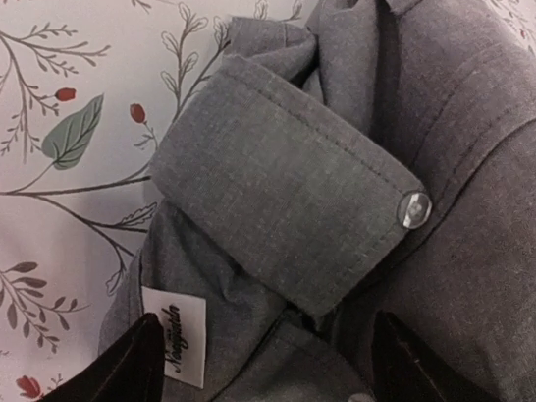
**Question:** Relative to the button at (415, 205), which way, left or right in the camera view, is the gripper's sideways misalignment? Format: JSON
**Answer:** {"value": "left"}

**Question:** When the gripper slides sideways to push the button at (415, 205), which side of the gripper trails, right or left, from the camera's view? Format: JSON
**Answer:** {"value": "left"}

